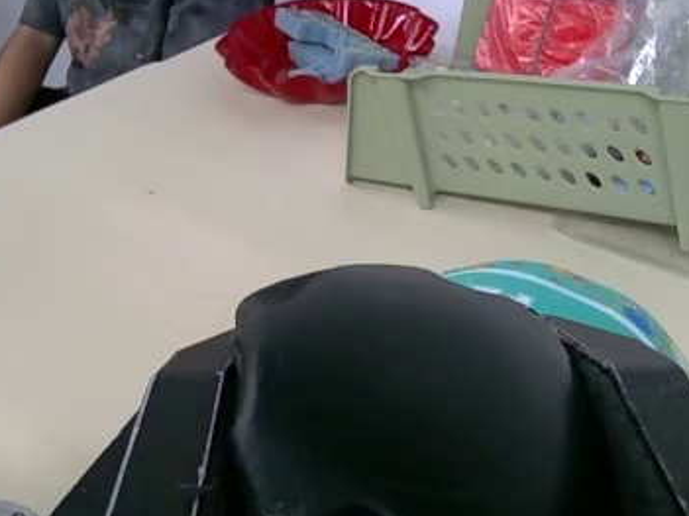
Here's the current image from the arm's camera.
Q1. How far into the scene is the black handle seen at <405, 462>, counting from the camera? (in cm) Format: JSON
A1. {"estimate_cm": 6.2}

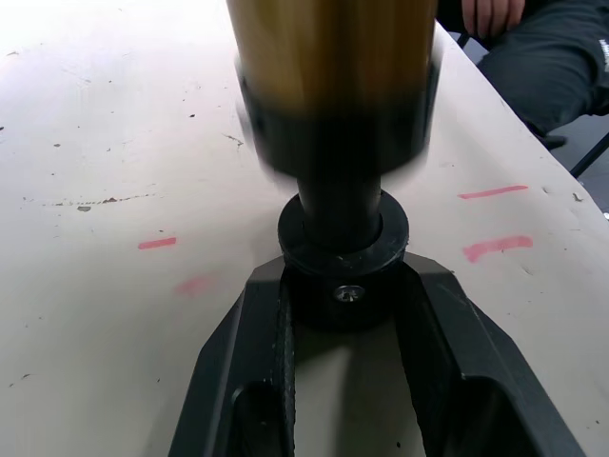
Q2. How far into the scene is the spot at <158, 415>, counting from the camera? (in cm) Format: JSON
A2. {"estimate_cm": 8.1}

